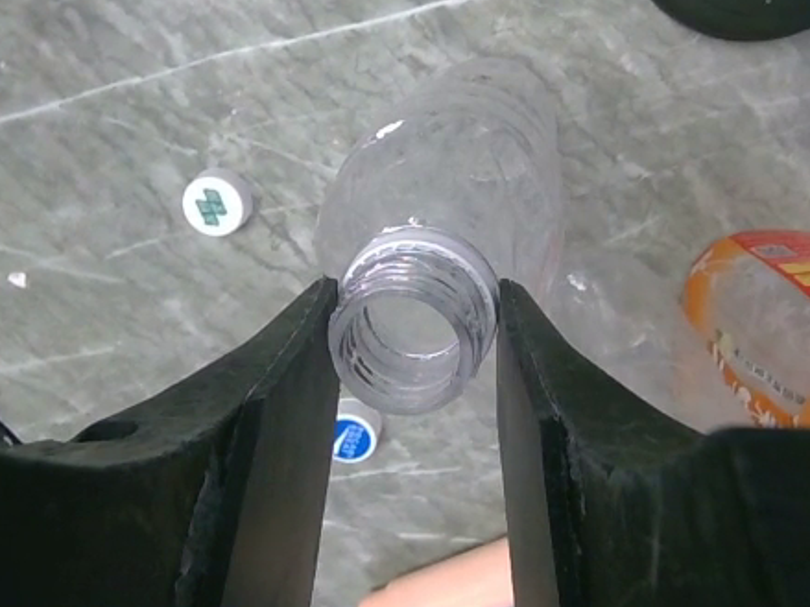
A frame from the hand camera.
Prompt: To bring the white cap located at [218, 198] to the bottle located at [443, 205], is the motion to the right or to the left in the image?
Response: right

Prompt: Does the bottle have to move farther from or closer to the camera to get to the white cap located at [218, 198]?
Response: farther

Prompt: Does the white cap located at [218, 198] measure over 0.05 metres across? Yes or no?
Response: No.

